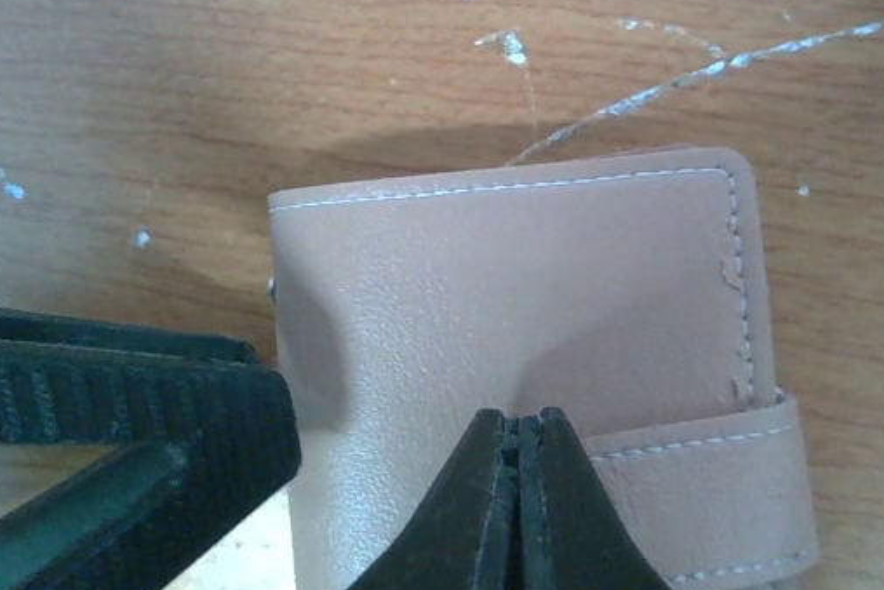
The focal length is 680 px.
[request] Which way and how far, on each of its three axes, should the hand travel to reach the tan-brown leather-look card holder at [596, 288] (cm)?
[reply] Right: 1.0 centimetres, up: 1.8 centimetres, forward: 1.2 centimetres.
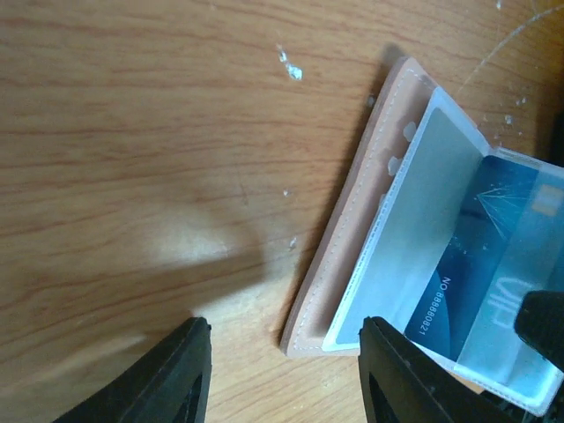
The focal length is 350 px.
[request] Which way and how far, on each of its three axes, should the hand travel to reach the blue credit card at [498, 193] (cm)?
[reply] Right: 9.0 centimetres, up: 1.9 centimetres, forward: 6.3 centimetres.
